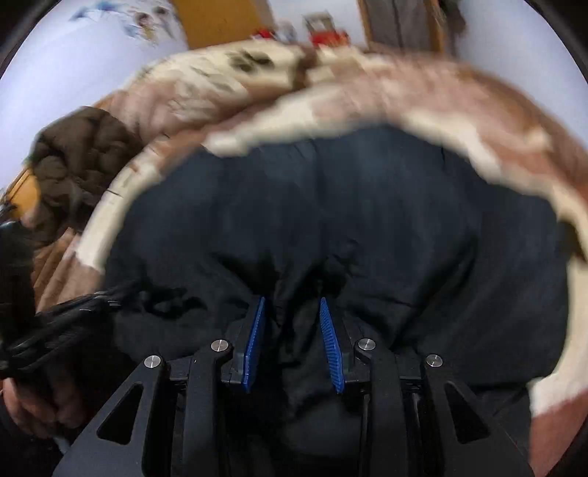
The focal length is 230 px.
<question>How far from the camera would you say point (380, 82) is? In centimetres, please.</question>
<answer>45.1 centimetres or so.</answer>
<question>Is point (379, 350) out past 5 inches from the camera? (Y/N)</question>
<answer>N</answer>
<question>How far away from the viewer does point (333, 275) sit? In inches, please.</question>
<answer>Close to 4.4 inches.</answer>
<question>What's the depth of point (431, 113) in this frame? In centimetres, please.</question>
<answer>Somewhere near 29.7 centimetres.</answer>
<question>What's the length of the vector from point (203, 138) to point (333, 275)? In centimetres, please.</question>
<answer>Approximately 50.5 centimetres.</answer>
